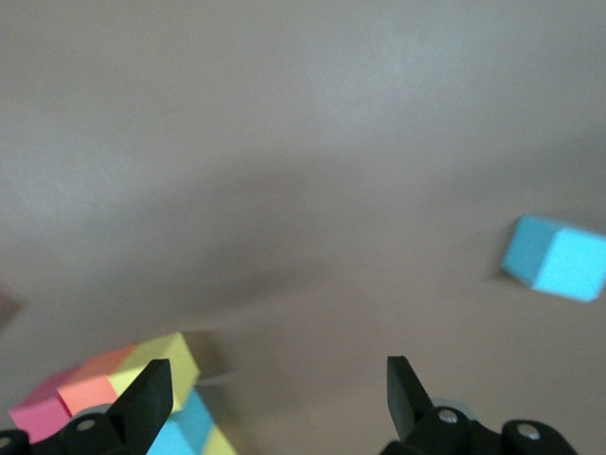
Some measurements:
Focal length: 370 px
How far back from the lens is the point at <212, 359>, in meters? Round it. 0.44
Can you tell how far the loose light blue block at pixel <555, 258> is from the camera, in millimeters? 327
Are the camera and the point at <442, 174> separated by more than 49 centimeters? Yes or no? no
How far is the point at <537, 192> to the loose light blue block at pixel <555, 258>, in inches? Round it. 3
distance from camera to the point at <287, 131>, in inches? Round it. 14
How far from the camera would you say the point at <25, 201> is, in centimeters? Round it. 40
